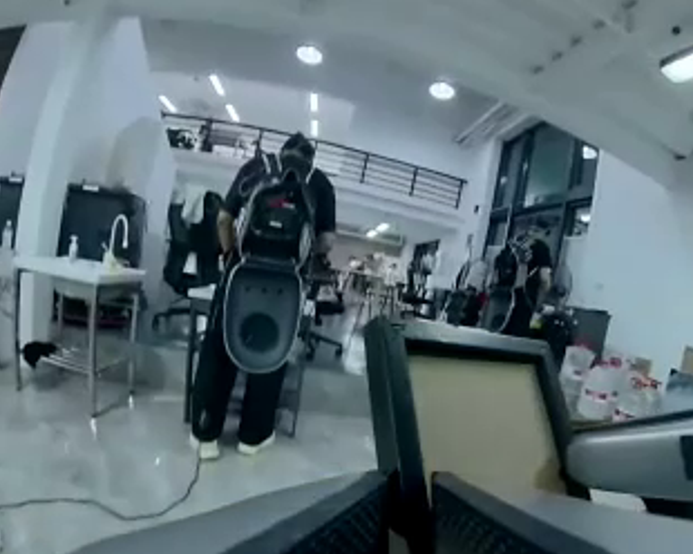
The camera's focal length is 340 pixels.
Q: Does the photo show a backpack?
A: Yes.
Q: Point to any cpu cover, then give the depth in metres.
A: I can't see the cpu cover here.
